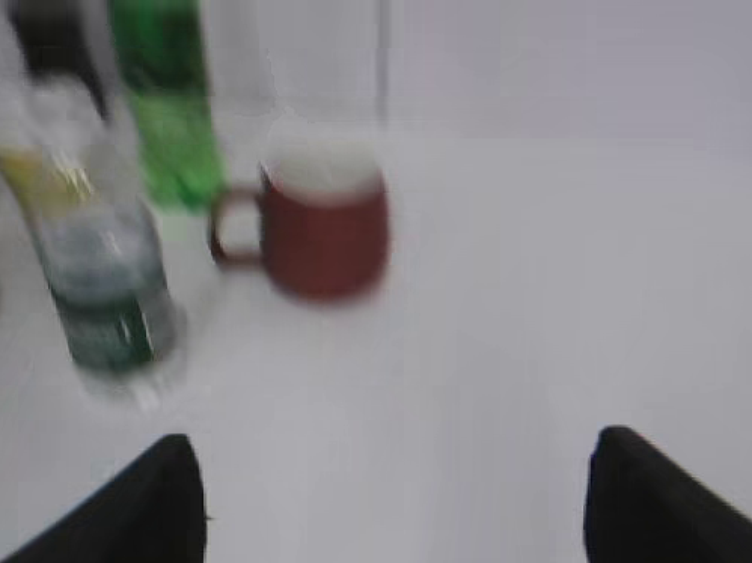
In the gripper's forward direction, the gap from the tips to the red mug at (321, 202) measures 320 mm.
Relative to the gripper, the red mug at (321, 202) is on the left.
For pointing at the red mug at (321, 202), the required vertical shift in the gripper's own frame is down.
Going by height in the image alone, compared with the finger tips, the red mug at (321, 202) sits higher.
